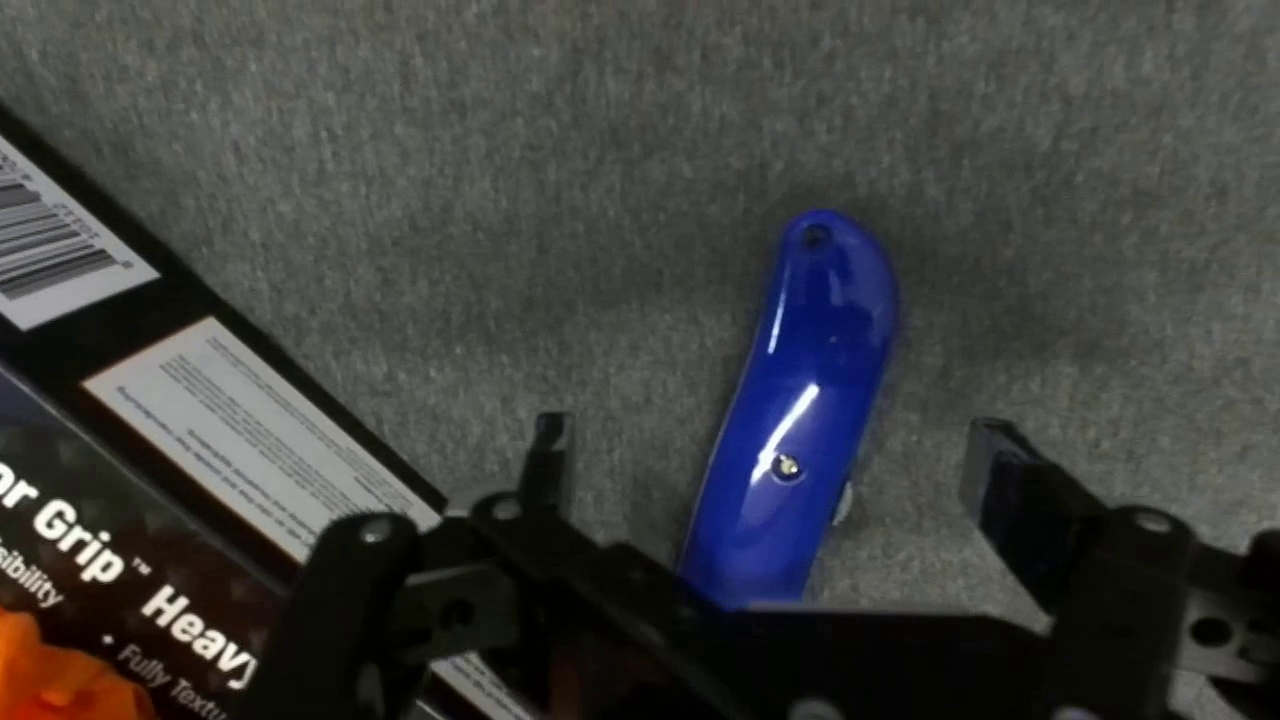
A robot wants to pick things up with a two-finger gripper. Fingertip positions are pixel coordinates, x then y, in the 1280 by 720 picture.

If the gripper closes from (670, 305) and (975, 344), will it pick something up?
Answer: Yes

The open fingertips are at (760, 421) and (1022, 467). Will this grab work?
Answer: No

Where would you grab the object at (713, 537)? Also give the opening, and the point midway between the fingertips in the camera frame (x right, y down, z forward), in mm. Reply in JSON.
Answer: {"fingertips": [[702, 363], [898, 423]], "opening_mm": 50, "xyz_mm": [39, 7, 176]}

